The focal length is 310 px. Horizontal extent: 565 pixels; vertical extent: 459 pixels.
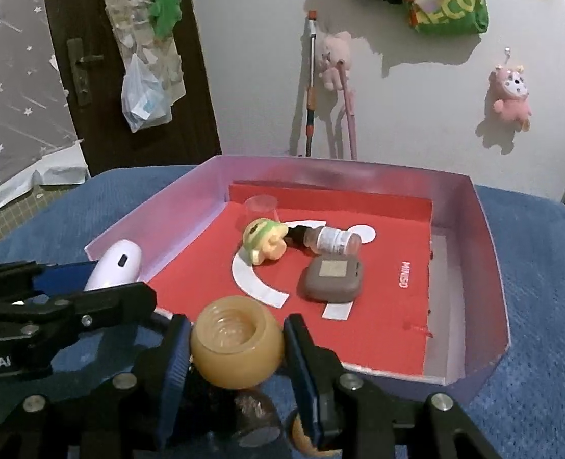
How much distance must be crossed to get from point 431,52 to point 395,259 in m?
1.151

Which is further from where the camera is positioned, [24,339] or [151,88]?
[151,88]

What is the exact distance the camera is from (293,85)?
52.70 inches

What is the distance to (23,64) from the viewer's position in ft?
1.891

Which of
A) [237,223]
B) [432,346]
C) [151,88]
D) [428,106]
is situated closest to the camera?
[432,346]

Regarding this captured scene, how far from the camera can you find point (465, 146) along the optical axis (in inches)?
45.49

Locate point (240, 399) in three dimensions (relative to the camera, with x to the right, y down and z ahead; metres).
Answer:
(-0.022, 0.099, 0.162)

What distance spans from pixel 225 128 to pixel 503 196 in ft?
4.820

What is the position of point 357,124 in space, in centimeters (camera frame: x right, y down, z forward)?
(34.4, -46.9, 132.2)

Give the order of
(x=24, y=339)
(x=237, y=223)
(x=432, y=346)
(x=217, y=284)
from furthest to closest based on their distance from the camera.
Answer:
(x=237, y=223)
(x=217, y=284)
(x=432, y=346)
(x=24, y=339)

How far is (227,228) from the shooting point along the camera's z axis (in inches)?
14.53

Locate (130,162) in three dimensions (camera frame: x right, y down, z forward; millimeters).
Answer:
(-584, -270, 1098)

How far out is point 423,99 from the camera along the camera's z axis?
1134 millimetres

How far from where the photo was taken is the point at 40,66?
0.632 meters

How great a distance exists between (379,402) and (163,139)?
4.533 ft

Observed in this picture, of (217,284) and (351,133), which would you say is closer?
(217,284)

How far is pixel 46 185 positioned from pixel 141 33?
0.722m

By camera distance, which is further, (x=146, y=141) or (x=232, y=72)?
(x=232, y=72)

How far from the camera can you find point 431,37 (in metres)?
0.974

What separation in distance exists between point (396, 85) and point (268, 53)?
1.947 feet

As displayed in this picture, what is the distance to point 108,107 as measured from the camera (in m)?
0.959

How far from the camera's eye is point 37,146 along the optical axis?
0.695m

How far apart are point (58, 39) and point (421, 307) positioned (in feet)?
3.872
